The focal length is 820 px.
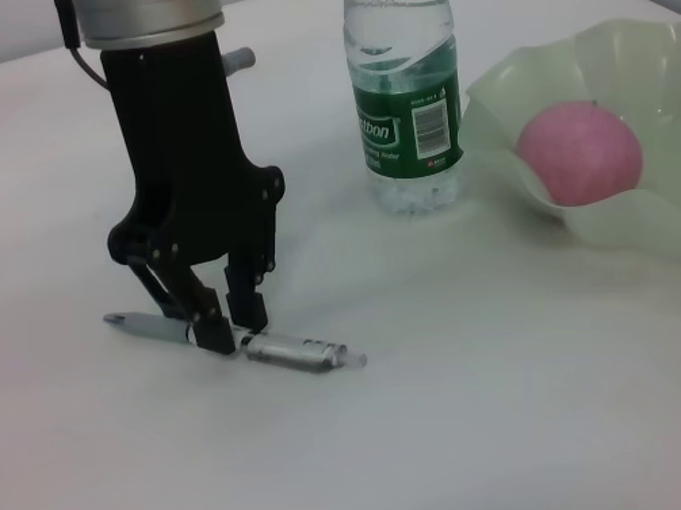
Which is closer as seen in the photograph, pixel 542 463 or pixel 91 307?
pixel 542 463

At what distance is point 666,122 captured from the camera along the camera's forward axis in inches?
19.75

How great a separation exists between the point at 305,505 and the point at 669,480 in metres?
0.142

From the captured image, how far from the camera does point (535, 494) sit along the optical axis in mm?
316

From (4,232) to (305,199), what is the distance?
0.648 feet

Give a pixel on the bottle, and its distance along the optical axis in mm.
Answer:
(401,80), 430 mm

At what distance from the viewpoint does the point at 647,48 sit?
19.96 inches

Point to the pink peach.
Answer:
[580,153]

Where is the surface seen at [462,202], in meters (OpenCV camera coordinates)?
(0.073, -0.032, 0.487)

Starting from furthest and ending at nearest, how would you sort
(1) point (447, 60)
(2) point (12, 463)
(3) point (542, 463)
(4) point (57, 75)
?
(4) point (57, 75), (1) point (447, 60), (2) point (12, 463), (3) point (542, 463)

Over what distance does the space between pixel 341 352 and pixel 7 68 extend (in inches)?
21.46

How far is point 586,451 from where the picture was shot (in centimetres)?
32.8

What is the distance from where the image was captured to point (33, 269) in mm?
505

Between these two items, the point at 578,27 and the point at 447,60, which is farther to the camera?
the point at 578,27

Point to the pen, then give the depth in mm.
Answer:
(294,356), 394 mm

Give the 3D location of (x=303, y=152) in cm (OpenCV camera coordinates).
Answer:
(-2.5, -7.1, 57.0)

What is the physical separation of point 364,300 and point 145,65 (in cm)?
17.0

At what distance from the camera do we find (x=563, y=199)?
0.428 metres

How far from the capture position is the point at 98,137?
640mm

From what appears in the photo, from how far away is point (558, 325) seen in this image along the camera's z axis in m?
0.389
